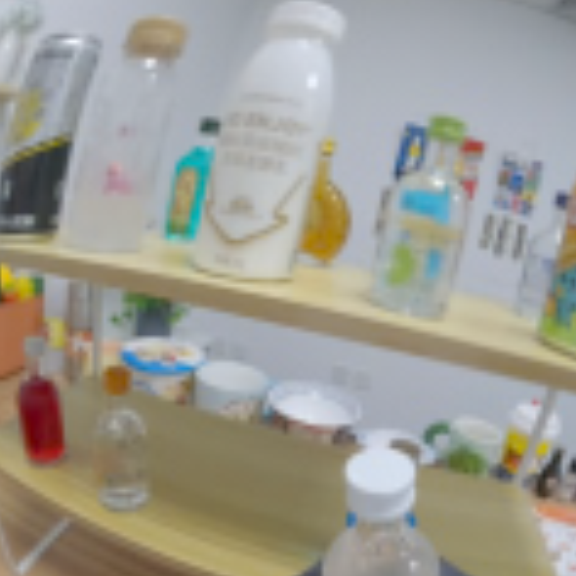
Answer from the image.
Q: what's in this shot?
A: A tilted, blurry view of a light wooden shelf unit holding assorted bottles and cans, with cups and tubs behind it.
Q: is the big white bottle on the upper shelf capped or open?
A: It has its white cap on.
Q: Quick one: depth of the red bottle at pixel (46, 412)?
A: That's 0.268 metres.
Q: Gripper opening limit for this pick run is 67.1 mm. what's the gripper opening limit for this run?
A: 67.1 mm
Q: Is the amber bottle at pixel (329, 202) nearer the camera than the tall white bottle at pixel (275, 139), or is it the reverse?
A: I'd say the tall white bottle.
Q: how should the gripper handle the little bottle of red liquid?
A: Gently, keeping it upright
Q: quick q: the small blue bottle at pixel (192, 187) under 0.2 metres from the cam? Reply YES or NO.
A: NO
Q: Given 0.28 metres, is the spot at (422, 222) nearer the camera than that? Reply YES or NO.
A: YES
